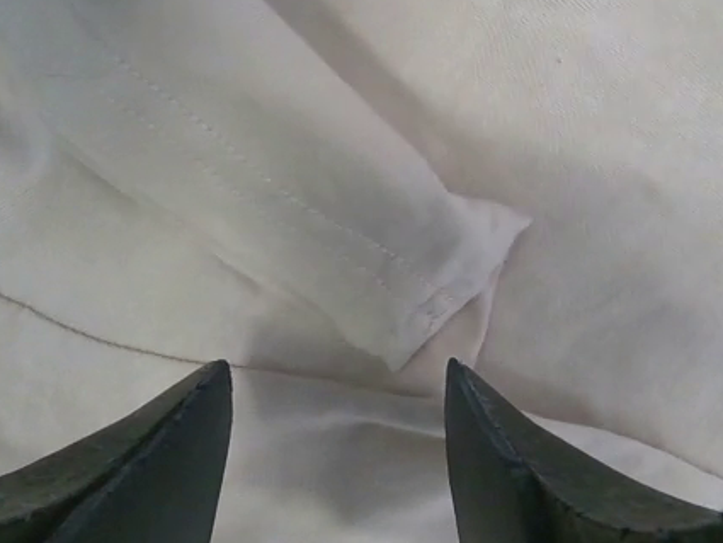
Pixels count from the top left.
What is the Euclidean distance between the point at (415,375) and the point at (477,108)? Use m. Answer in JSON. Answer: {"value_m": 0.066}
What is the Euclidean distance between the point at (184,443) and the point at (427,140)? Use m. Answer in JSON. Answer: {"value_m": 0.087}
What is the Euclidean distance between the point at (409,312) and the point at (106,22)? Use m. Answer in JSON. Answer: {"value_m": 0.092}
I need to know if the point at (477,108) is closer than 0.3 meters to the camera. Answer in JSON. Answer: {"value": true}
which is nearer, the point at (184,443) or the point at (427,140)
Answer in JSON. Answer: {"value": "point at (184,443)"}
So how far away from us is the point at (492,537) in this picture? Use m. Answer in JSON. Answer: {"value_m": 0.092}
I'd like the distance from the camera to the point at (415,375). Use m. Answer in JSON. Answer: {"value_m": 0.166}
